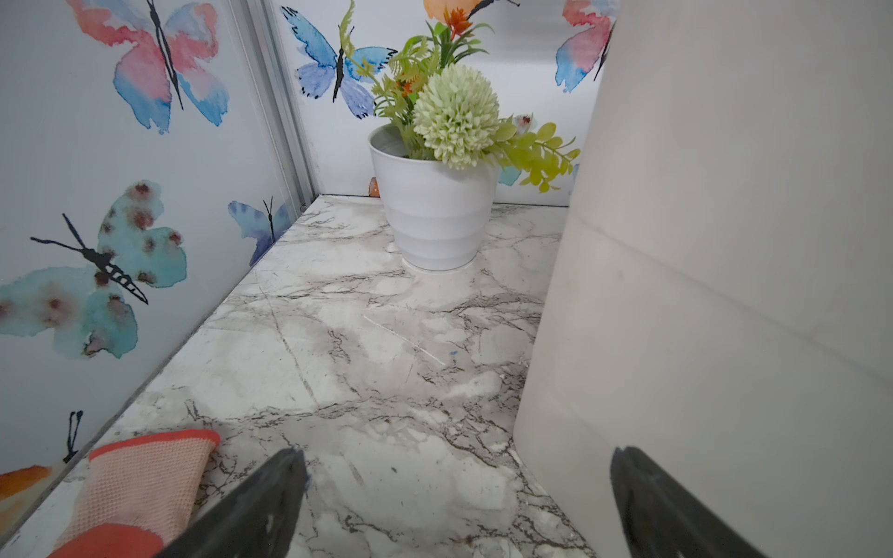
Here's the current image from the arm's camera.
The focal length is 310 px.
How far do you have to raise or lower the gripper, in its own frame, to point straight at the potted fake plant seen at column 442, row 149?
up 6.8 centimetres
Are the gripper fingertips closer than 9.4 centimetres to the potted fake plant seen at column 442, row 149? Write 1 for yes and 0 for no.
0
